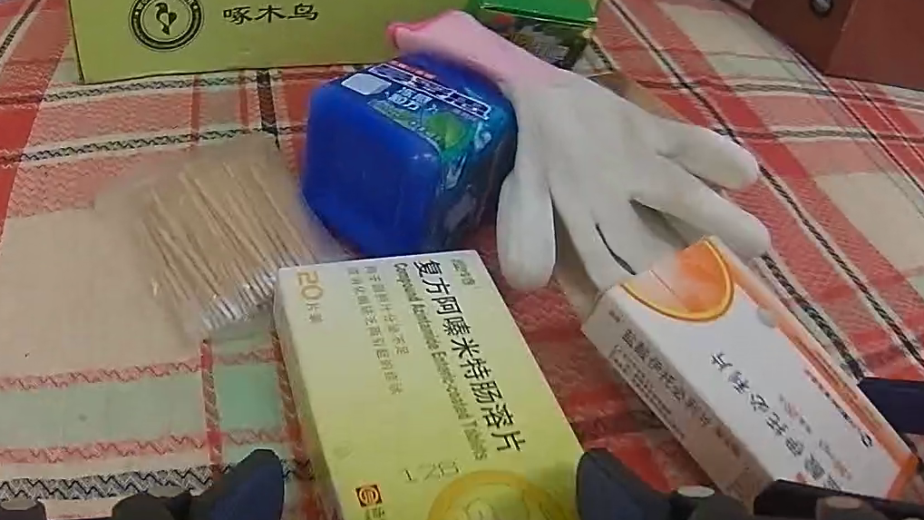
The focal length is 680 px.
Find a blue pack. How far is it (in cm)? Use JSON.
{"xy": [408, 155], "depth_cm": 20.0}
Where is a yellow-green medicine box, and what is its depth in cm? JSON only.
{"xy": [440, 436], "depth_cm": 16.6}
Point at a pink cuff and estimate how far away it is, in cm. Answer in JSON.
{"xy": [463, 44], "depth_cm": 24.1}
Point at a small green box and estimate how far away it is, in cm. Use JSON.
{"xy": [535, 19], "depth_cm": 29.1}
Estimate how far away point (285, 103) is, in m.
0.298
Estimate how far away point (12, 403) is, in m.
0.173
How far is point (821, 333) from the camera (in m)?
0.248
